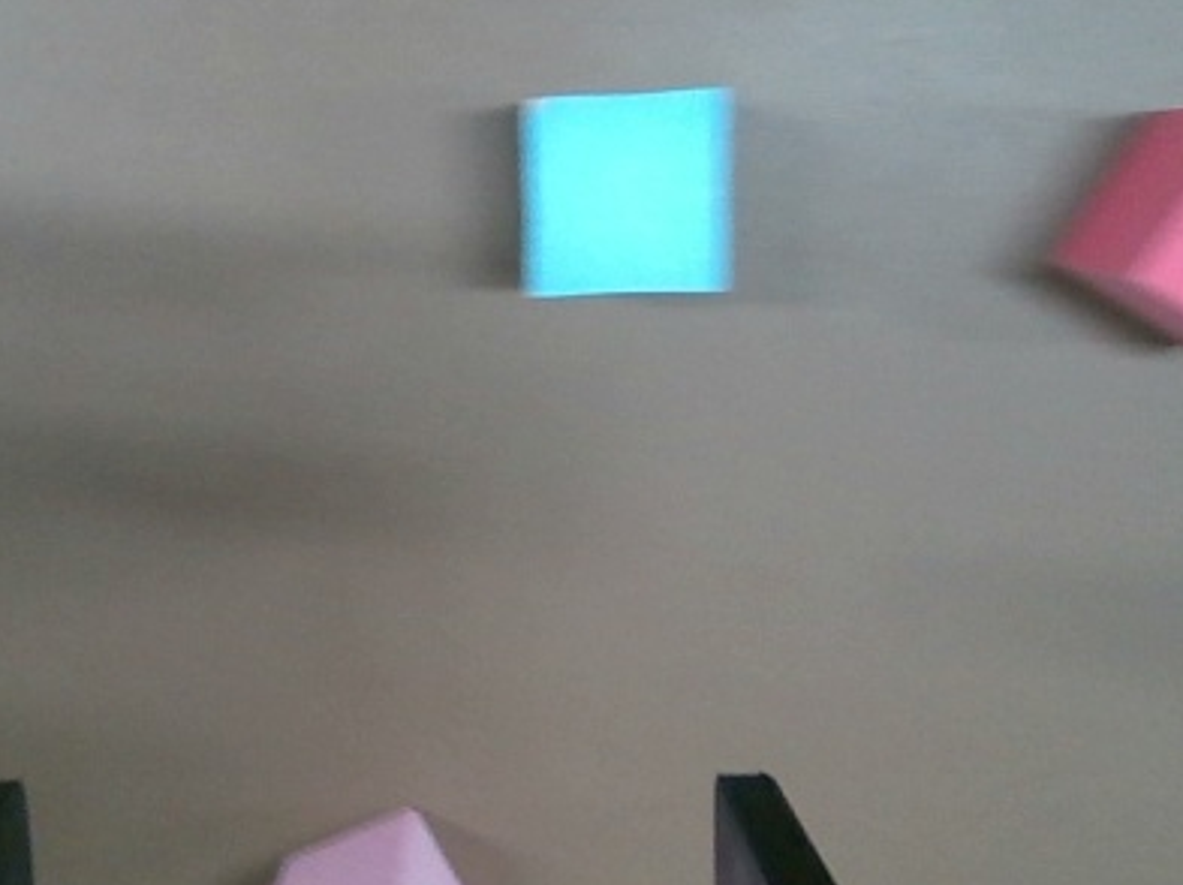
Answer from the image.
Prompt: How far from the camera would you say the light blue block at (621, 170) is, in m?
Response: 0.347

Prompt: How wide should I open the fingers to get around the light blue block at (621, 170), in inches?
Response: 2.4

